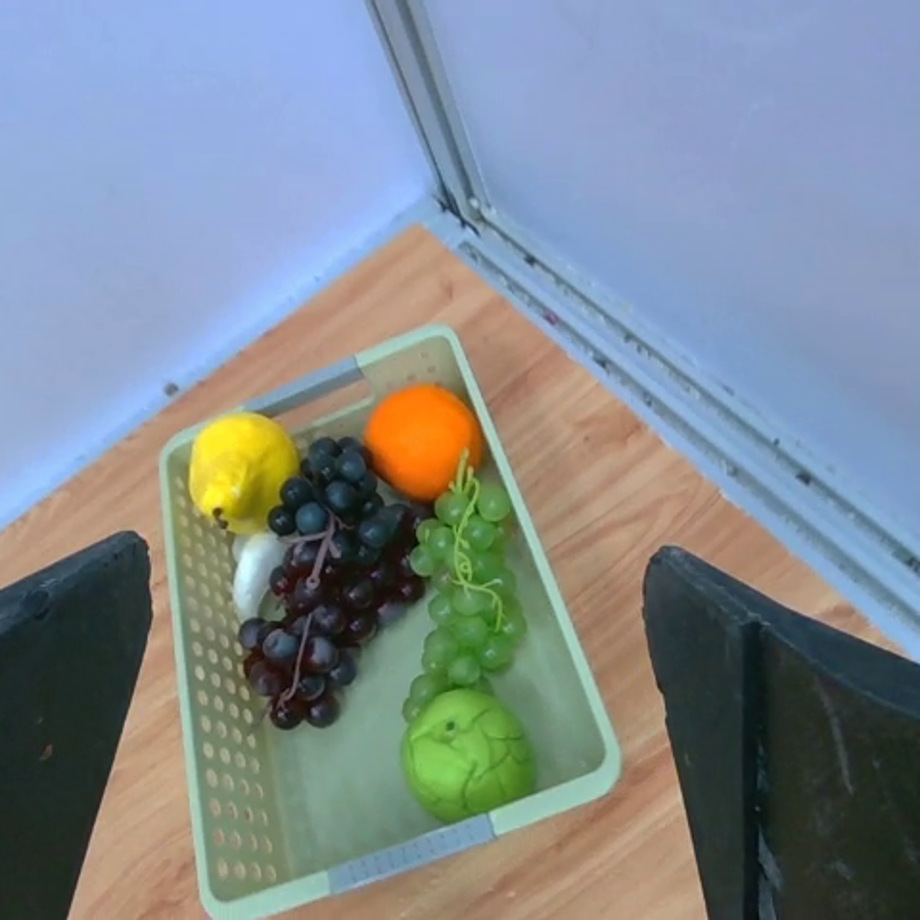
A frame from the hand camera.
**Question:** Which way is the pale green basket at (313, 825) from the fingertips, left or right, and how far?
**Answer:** 5.9 cm left, roughly.

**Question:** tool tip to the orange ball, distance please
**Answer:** My estimate: 35.0 cm.

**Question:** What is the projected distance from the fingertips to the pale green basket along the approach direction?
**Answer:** Estimated 5.4 cm.

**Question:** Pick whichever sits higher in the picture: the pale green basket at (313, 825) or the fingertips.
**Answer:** In the picture, the fingertips appear higher than the pale green basket at (313, 825).

